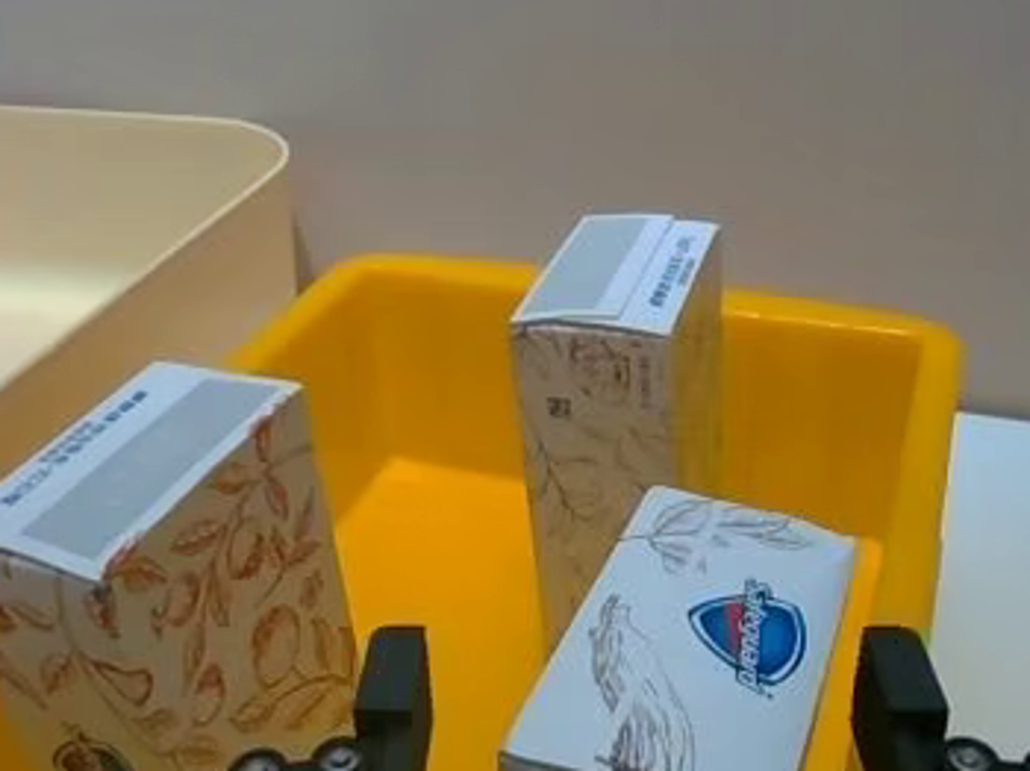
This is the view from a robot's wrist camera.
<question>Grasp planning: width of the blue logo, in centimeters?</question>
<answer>1.4 cm.</answer>
